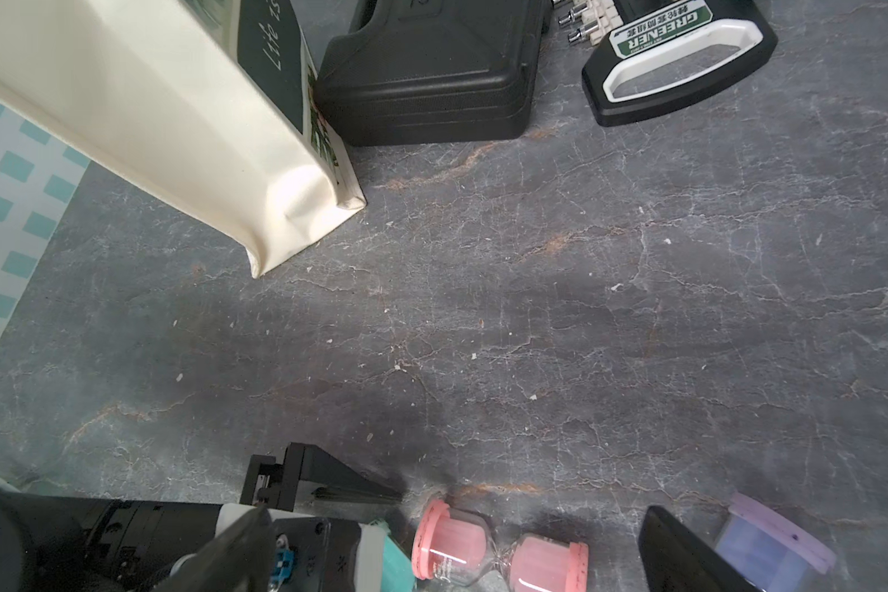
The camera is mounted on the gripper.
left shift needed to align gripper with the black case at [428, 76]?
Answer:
yes
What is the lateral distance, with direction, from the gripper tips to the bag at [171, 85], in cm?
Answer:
left 18.9
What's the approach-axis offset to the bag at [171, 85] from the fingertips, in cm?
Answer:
21.8
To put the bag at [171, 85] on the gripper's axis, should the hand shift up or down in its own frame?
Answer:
up
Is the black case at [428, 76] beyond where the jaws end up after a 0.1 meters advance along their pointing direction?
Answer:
yes
